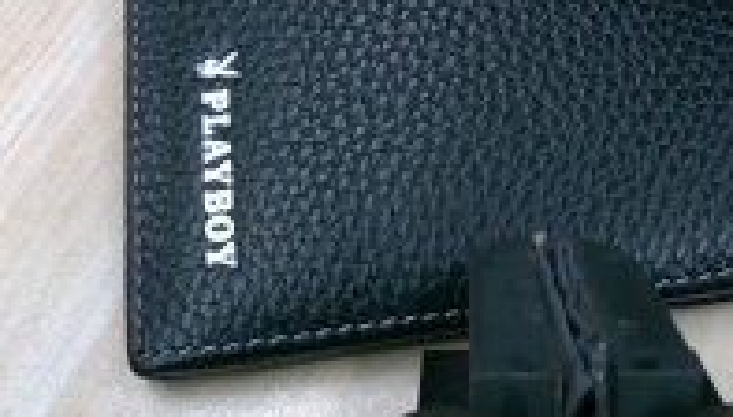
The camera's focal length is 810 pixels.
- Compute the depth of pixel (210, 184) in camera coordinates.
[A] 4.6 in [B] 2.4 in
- A
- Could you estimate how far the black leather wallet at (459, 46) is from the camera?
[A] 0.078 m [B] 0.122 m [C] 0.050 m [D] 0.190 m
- B
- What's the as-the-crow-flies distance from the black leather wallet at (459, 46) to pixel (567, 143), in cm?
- 2.3 cm
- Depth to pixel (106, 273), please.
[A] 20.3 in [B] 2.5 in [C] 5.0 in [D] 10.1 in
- C
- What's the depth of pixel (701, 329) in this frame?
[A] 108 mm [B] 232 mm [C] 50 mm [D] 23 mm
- A
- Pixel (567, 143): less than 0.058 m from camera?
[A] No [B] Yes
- A
